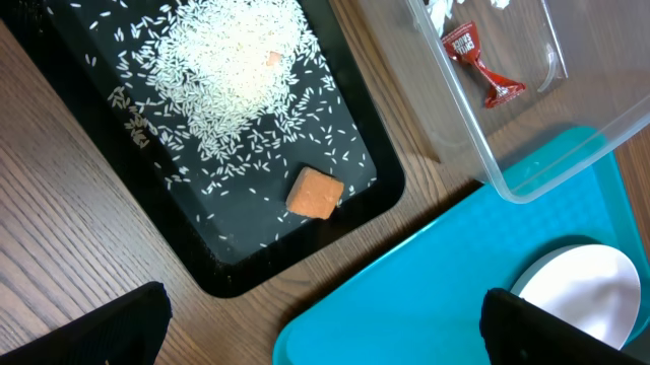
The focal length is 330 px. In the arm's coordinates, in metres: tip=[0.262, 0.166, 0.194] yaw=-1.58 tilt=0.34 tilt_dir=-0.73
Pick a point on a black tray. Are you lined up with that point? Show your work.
Black tray: at (236, 247)
Where the gripper would land: (272, 176)
Error right in the image ≈ -0.033 m
Error up in the image ≈ -0.063 m
Image right, in the arm's axes = (cos(yaw), sin(yaw)) = (cos(-1.58), sin(-1.58)) = (-0.009, -1.000)
Image up, in the arm's axes = (-sin(yaw), cos(yaw)) = (1.000, -0.009)
Move = error right × image right + error up × image up = -0.033 × (-0.009, -1.000) + (-0.063) × (1.000, -0.009) = (-0.063, 0.034) m
Goal = tip + move = (0.262, 0.166) + (-0.063, 0.034) = (0.199, 0.200) m
Length of the move = √((-0.063)² + 0.034²) = 0.072 m
Lined up (within 0.02 m)? 0.072 ≥ 0.02, so no
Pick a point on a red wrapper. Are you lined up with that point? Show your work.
Red wrapper: at (461, 42)
Where the gripper would land: (272, 176)
Error right in the image ≈ 0.159 m
Error up in the image ≈ 0.115 m
Image right, in the arm's axes = (cos(yaw), sin(yaw)) = (cos(-1.58), sin(-1.58)) = (-0.009, -1.000)
Image up, in the arm's axes = (-sin(yaw), cos(yaw)) = (1.000, -0.009)
Move = error right × image right + error up × image up = 0.159 × (-0.009, -1.000) + 0.115 × (1.000, -0.009) = (0.114, -0.160) m
Goal = tip + move = (0.262, 0.166) + (0.114, -0.160) = (0.376, 0.006) m
Length of the move = √(0.114² + (-0.160)²) = 0.196 m
Lined up (within 0.02 m)? 0.196 ≥ 0.02, so no
